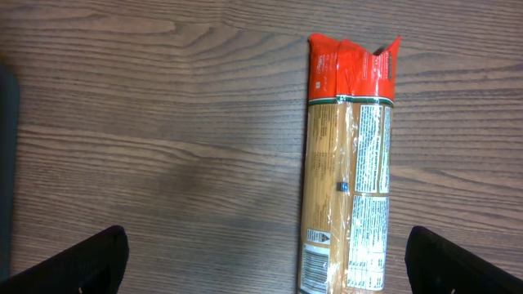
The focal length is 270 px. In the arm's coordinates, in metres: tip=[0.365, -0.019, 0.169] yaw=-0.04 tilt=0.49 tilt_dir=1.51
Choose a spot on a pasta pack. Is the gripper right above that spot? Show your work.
Pasta pack: pixel (353, 73)
Going straight down, the gripper lands at: (260, 186)
Gap right in the image ≈ 0.081 m
Gap up in the image ≈ 0.103 m
Image right, in the arm's axes = (cos(yaw), sin(yaw)) = (cos(-0.04), sin(-0.04)) = (0.999, -0.040)
Image up, in the arm's axes = (-sin(yaw), cos(yaw)) = (0.040, 0.999)
Move = gap right × image right + gap up × image up = 0.081 × (0.999, -0.040) + 0.103 × (0.040, 0.999) = (0.085, 0.100) m
Goal = tip + move = (0.365, -0.019) + (0.085, 0.100) = (0.450, 0.081) m
Distance to move = √(0.085² + 0.100²) = 0.131 m
Lined up (within 0.02 m)? 0.131 ≥ 0.02, so no
